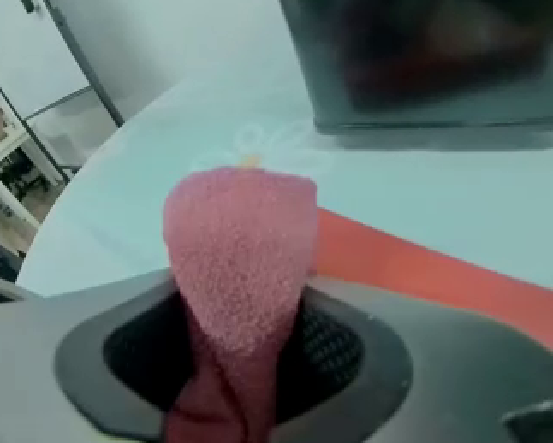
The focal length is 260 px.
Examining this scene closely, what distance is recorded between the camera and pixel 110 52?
0.845 m

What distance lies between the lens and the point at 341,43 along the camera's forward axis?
136 mm

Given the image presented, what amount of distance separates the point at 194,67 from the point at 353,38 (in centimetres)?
90.4

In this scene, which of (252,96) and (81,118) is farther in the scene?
(81,118)

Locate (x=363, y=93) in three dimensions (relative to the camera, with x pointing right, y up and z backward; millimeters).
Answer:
(63, 84, -160)

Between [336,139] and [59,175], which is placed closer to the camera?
[336,139]

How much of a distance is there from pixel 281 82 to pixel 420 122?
9.92 inches

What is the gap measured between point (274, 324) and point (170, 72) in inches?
42.83

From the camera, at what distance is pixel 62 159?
64.92 inches

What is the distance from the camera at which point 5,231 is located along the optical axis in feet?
6.216

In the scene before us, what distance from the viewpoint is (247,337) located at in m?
0.080

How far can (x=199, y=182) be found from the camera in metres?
0.077

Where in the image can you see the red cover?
(511, 295)

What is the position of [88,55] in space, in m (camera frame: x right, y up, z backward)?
(-0.948, 0.778, -0.892)

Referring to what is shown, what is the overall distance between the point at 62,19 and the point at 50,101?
0.530 m

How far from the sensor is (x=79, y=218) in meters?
0.281

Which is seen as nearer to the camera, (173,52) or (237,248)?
(237,248)

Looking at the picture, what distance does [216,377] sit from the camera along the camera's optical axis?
0.087m
